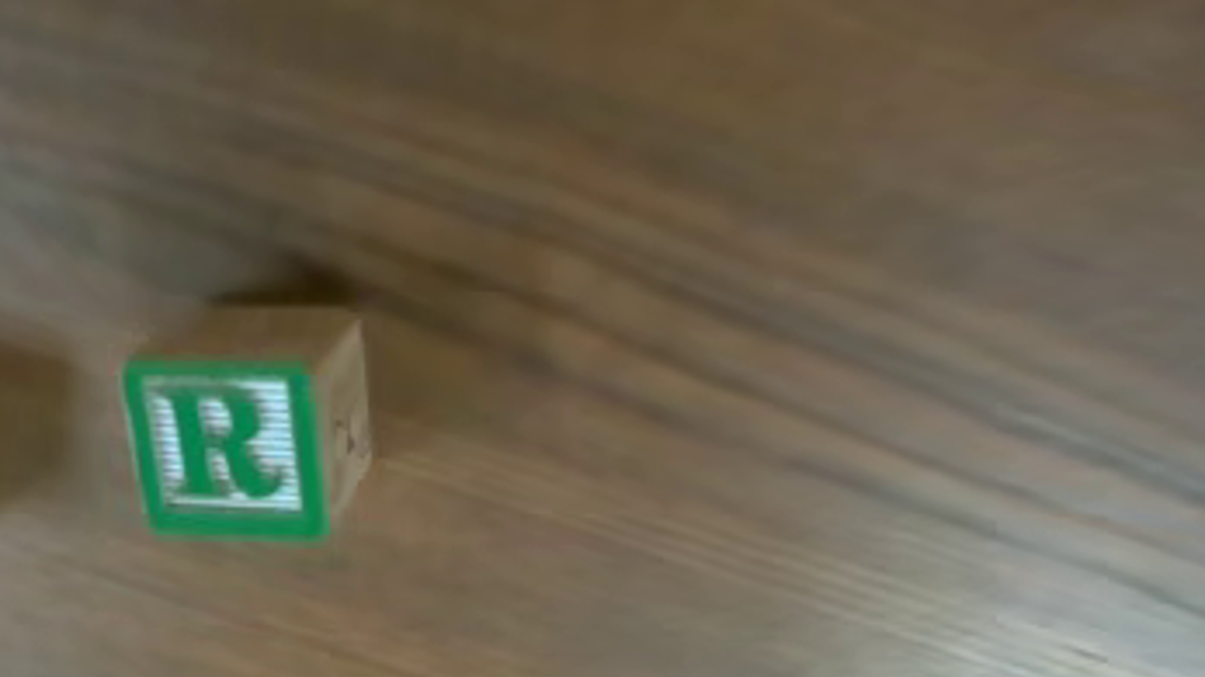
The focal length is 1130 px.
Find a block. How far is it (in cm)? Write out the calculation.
Pixel: (248, 390)
Edge pixels: (130, 421), (369, 421)
Apparent size = 369 − 130 = 239 px
Physical size ≈ 3.9 cm
Distance from the camera = focal length × physical size ÷ apparent size = 1130 × 3.9 ÷ 239 = 18.4 cm
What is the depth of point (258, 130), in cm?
18.3
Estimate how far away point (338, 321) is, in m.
0.191
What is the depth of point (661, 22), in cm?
17.0
